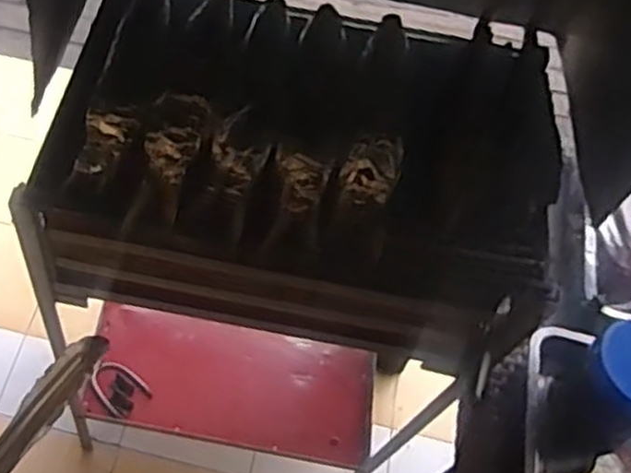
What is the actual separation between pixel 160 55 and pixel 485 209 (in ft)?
1.365

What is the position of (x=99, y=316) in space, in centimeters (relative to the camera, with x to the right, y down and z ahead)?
(-45.8, 16.8, 145.5)

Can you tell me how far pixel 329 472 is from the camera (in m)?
1.581

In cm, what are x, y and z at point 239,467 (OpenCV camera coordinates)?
(-17.4, 51.8, 157.5)

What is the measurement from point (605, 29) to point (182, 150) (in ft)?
1.376

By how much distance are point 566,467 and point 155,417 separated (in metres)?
0.769

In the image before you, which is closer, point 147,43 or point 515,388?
point 147,43

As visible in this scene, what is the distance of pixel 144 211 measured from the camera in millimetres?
767

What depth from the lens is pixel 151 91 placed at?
864mm

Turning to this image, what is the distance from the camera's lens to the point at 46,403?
1.634ft

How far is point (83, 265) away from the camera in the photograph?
878 millimetres

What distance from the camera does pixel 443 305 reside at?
88.6cm

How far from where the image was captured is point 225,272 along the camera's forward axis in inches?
34.08

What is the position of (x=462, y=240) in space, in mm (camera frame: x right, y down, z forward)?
(151, 8, 862)

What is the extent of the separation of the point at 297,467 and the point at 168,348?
400 millimetres

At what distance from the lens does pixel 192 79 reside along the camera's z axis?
886mm

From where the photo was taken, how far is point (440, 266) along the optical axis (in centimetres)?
86.5

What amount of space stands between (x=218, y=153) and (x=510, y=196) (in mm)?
319

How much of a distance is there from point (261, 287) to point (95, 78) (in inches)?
12.57
